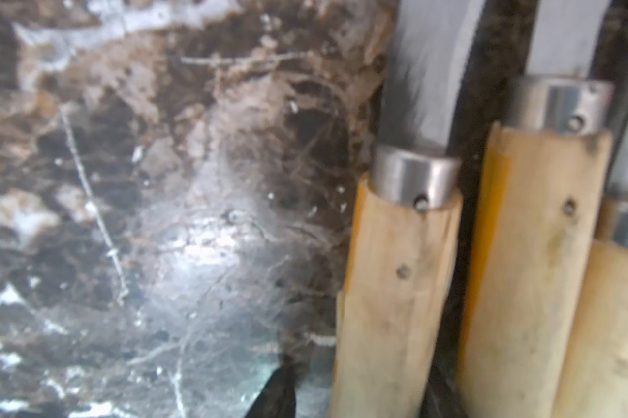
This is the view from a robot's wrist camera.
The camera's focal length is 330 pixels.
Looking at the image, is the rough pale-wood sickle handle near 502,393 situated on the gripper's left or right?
right

